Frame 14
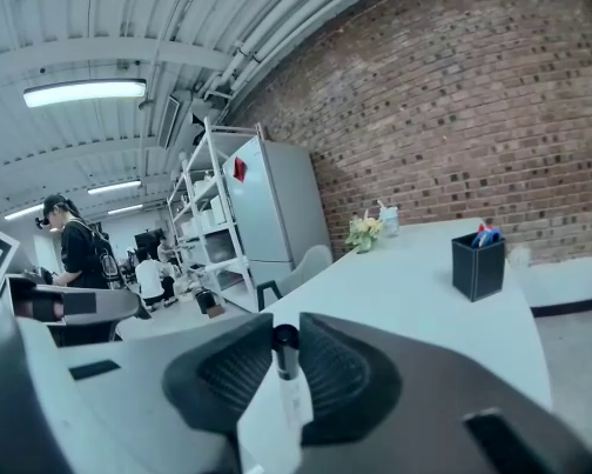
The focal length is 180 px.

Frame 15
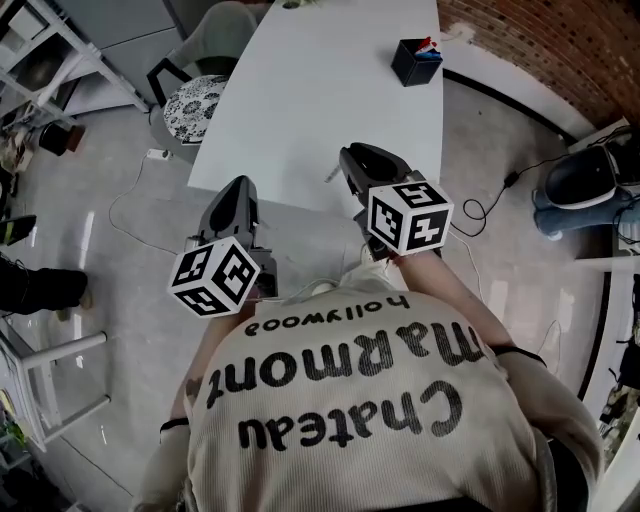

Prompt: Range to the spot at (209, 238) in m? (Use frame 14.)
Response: 2.2

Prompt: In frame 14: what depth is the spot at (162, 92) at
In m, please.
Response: 1.5

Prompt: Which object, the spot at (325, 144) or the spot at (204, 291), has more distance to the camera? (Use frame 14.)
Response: spot at (204, 291)

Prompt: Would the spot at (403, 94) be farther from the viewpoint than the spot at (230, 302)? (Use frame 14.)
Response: no

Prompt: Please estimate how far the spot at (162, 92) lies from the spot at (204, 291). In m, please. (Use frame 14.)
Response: 2.7

